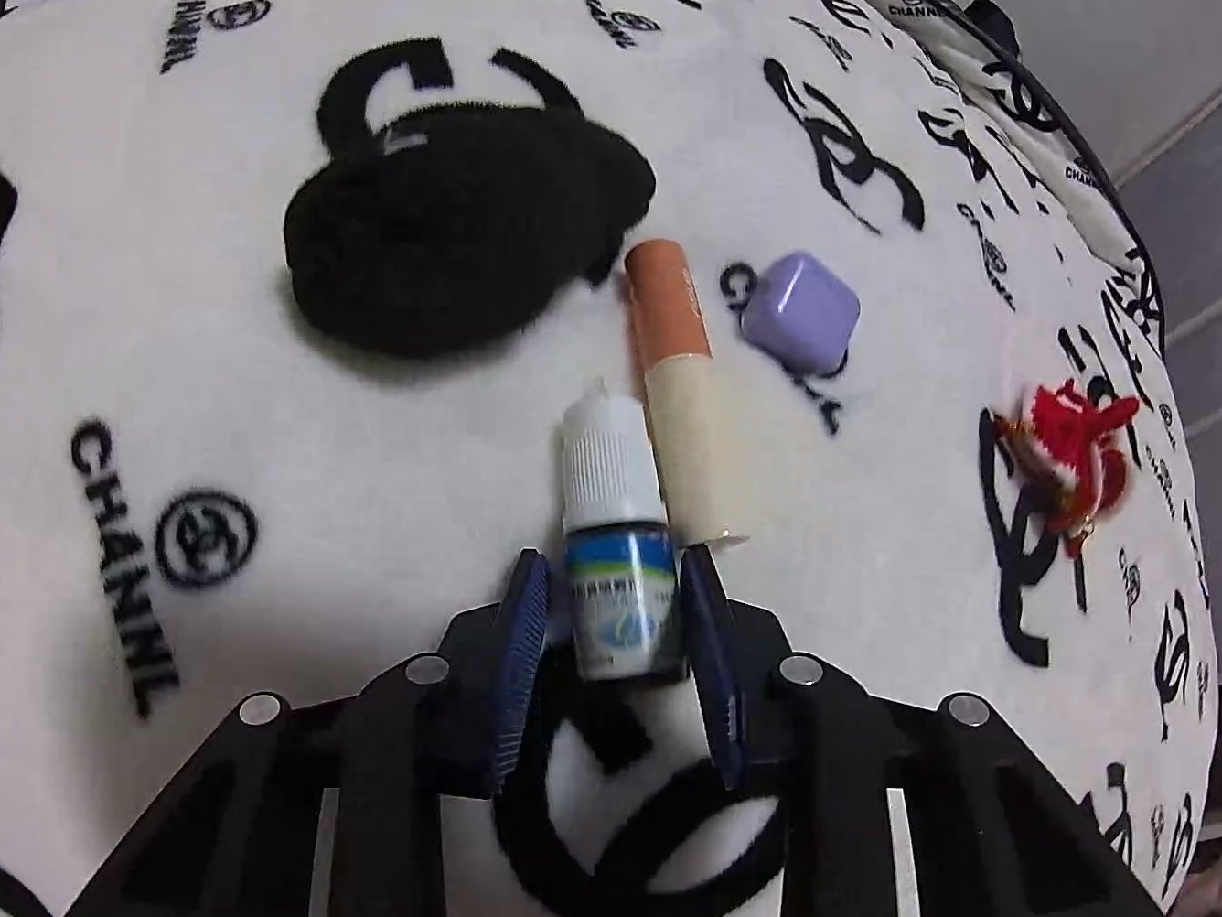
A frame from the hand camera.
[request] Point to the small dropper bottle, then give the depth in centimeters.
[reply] (618, 533), 11.1 cm
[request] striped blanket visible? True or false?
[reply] False
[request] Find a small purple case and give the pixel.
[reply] (801, 313)
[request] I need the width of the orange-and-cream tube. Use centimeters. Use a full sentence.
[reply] The physical width of the orange-and-cream tube comes out to 1.9 cm.
